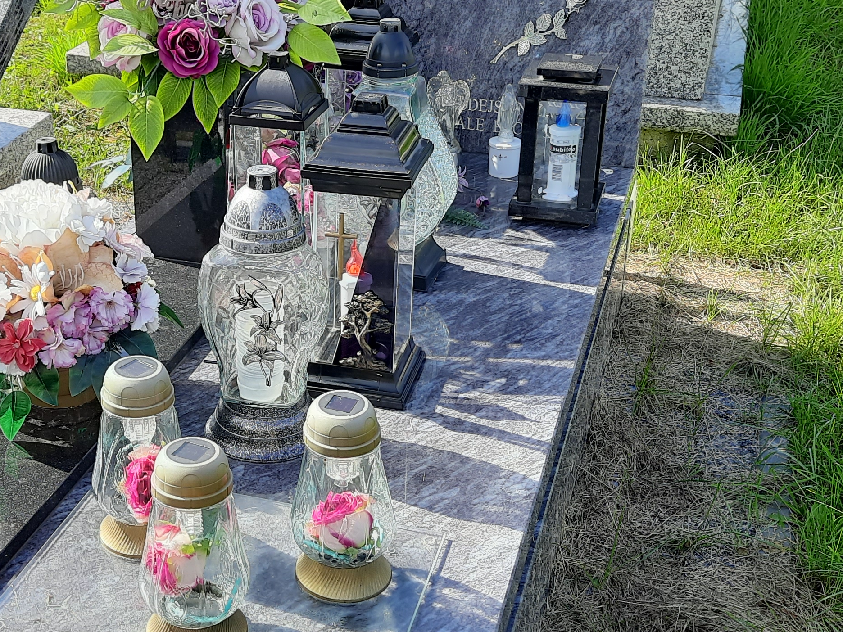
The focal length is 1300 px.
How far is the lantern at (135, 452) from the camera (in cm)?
151.5
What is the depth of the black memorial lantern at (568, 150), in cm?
222.1
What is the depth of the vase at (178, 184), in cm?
205.9
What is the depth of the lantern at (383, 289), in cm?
161.7
